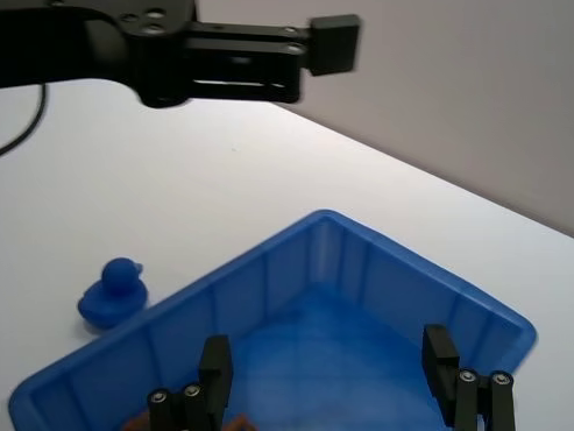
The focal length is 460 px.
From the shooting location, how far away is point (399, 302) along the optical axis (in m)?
0.327

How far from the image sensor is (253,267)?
30.9 cm

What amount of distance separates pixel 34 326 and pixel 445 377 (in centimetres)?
32.9

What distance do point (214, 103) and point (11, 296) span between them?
370mm

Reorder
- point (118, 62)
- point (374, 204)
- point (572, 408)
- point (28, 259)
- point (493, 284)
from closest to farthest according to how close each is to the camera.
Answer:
1. point (118, 62)
2. point (572, 408)
3. point (493, 284)
4. point (28, 259)
5. point (374, 204)

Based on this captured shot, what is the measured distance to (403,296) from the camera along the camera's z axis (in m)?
0.322

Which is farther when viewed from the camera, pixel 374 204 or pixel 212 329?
pixel 374 204

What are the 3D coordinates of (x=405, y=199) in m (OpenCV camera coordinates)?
(0.128, -0.017, 0.488)

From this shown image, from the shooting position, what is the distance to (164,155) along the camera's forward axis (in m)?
0.549

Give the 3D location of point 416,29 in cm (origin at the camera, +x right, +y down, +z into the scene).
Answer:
(14.4, -20.7, 50.7)

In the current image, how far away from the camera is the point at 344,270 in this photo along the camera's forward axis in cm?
35.7

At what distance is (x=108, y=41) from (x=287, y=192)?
353 mm

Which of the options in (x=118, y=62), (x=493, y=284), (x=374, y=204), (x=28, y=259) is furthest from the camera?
(x=374, y=204)

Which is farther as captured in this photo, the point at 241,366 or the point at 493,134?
the point at 493,134

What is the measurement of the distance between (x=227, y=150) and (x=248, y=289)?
0.922 feet

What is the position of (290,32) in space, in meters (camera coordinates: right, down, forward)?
(0.001, -0.060, 0.150)

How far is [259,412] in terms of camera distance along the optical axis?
0.290 meters

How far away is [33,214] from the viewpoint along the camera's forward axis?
0.466 m

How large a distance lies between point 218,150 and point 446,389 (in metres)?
0.458

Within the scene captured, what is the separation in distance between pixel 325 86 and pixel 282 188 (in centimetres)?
19.2

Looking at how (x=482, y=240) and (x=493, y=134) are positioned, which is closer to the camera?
(x=482, y=240)

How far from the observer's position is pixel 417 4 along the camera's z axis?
19.48 inches

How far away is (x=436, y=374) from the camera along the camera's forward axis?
0.153 meters
